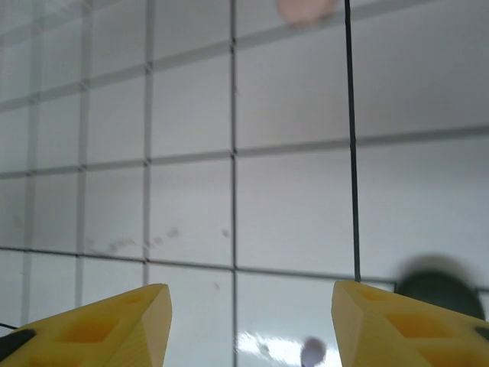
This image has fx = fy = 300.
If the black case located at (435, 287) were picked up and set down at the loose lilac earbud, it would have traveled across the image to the left.
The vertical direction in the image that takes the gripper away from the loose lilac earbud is up.
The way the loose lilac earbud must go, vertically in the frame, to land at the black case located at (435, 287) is up.
